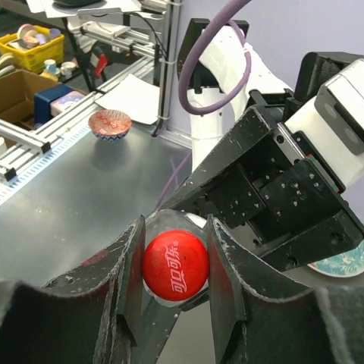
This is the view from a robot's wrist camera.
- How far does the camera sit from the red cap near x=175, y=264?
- Roughly 8.9 cm
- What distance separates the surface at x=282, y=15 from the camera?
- Roughly 61.2 cm
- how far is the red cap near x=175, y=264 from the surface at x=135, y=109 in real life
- Roughly 92.1 cm
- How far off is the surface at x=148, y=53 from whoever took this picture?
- Roughly 125.8 cm
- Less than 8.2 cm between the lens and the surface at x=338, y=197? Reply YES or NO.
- NO
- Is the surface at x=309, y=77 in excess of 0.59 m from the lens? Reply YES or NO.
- NO
